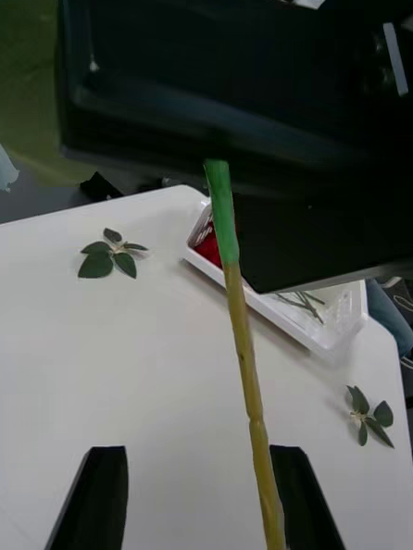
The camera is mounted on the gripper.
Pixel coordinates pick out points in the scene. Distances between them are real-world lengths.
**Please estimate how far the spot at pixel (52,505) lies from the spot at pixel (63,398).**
approximately 10.2 centimeters

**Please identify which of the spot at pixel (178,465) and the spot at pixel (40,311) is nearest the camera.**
the spot at pixel (178,465)

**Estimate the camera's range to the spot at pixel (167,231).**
approximately 78.8 centimeters

